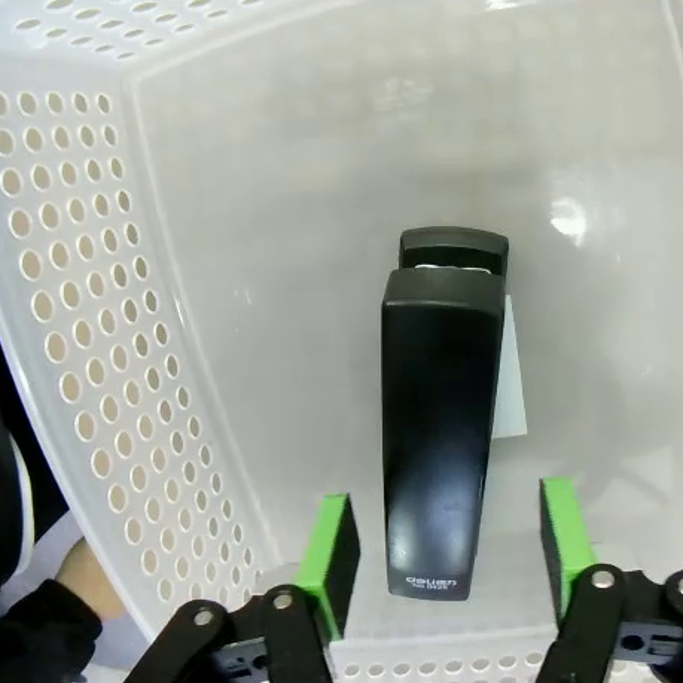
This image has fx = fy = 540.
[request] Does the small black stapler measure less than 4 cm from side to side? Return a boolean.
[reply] true
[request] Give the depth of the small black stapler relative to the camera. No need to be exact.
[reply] approximately 14 cm
